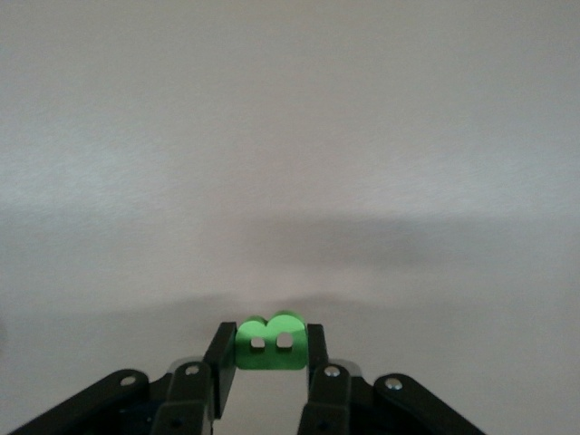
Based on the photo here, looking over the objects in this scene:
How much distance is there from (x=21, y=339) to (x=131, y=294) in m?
0.065

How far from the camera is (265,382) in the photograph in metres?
0.212

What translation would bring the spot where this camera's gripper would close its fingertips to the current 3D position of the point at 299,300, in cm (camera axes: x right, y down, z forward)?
(1.4, -1.5, 4.8)

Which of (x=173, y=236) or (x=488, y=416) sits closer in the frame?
(x=173, y=236)

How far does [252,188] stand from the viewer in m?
0.207

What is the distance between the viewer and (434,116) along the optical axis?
0.715 feet

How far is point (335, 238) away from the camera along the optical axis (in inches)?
8.40

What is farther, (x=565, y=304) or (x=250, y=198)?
(x=565, y=304)

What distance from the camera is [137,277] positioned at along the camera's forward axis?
201mm

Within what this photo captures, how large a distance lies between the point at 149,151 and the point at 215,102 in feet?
0.153

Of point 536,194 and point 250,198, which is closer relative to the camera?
point 250,198

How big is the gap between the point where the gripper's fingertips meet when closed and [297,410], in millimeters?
75

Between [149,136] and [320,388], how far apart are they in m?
0.163

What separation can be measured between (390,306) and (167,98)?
0.182m

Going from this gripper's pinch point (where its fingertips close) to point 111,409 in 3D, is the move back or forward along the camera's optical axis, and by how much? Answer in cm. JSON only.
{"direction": "back", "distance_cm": 6.6}

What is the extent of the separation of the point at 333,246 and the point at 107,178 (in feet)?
0.447

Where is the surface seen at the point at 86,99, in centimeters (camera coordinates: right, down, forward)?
(-11.5, -6.8, 19.5)

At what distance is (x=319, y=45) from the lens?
0.683 feet

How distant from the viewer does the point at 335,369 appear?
0.119m

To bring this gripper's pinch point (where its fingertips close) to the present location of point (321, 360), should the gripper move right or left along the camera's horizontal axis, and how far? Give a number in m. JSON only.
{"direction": "right", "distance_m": 0.021}

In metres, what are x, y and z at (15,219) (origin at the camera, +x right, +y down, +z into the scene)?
(-0.154, -0.001, 0.193)

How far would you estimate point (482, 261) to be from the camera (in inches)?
8.86

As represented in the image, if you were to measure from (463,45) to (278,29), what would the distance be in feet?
0.382

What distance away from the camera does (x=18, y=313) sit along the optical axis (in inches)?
7.68

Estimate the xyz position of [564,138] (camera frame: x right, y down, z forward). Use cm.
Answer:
(17.8, -5.5, 22.9)
